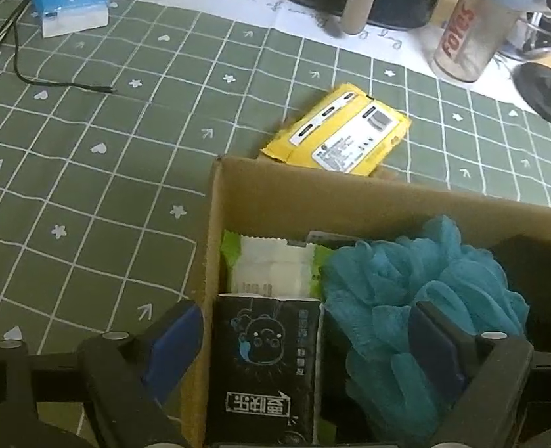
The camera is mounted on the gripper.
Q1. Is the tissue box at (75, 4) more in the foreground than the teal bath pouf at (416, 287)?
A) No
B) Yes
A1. A) No

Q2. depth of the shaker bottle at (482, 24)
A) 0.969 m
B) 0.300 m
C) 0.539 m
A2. C) 0.539 m

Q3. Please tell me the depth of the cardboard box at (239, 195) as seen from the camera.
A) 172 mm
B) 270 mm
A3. B) 270 mm

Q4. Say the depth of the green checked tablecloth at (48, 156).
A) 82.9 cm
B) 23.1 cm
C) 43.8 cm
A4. C) 43.8 cm

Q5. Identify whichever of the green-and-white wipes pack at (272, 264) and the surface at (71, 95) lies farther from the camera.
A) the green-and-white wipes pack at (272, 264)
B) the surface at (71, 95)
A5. B) the surface at (71, 95)

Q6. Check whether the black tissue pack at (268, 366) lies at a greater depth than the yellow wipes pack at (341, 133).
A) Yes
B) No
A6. B) No

